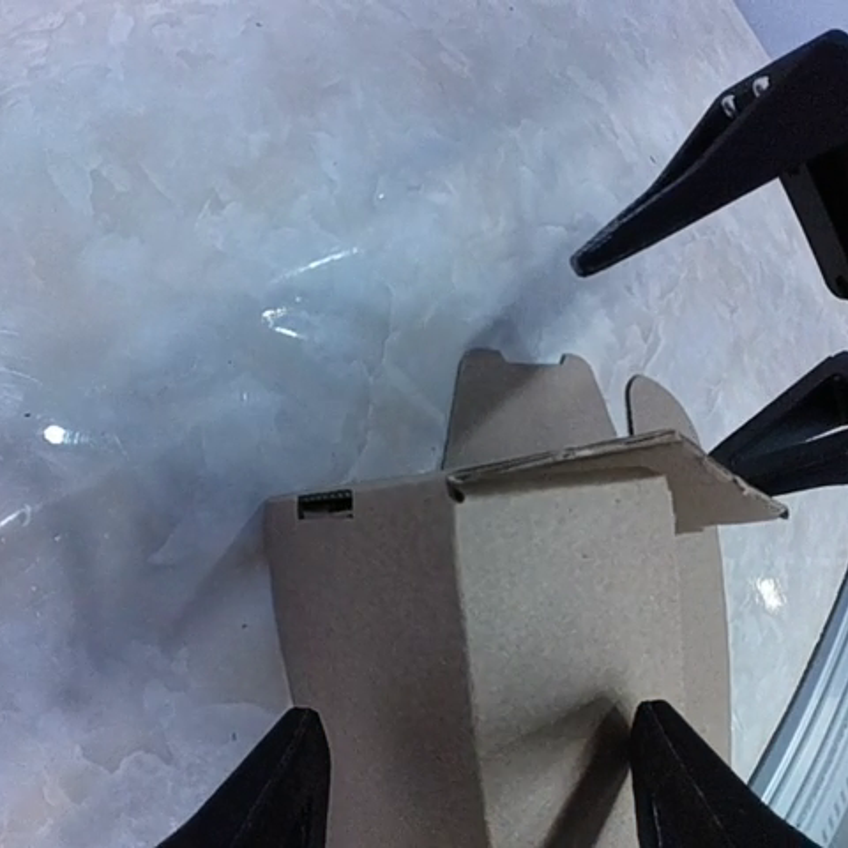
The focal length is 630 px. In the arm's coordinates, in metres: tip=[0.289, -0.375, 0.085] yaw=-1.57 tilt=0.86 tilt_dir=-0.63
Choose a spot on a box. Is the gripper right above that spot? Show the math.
Box: at (484, 613)
Where the gripper would land: (476, 733)
Offset right in the picture ≈ -0.009 m
Offset up in the picture ≈ 0.023 m
Picture right, in the arm's axes = (cos(yaw), sin(yaw)) = (cos(-1.57), sin(-1.57)) = (0.001, -1.000)
Picture up, in the arm's axes = (-sin(yaw), cos(yaw)) = (1.000, 0.001)
Move = offset right * picture right + offset up * picture up = -0.009 * (0.001, -1.000) + 0.023 * (1.000, 0.001) = (0.023, 0.009) m
Target = tip + move = (0.289, -0.375) + (0.023, 0.009) = (0.312, -0.366) m
Length of the move = sqrt(0.023^2 + 0.009^2) = 0.025 m
Lined up (within 0.02 m)? 0.025 >= 0.02, so no
